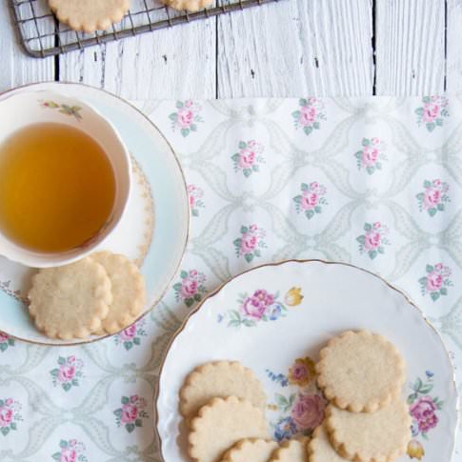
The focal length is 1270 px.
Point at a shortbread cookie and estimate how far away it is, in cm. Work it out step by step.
Pixel: (360, 371)
Edge pixels: (316, 365), (404, 377)
Size in the image = sqrt((404 - 316)^2 + (377 - 365)^2) = 89 px
Real size: about 5.1 cm
Distance from the camera = focal length * real size / size in the image = 1270 * 5.1 / 89 = 72.8 cm
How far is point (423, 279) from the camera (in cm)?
77.5
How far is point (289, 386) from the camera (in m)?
0.755
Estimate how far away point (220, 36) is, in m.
0.786
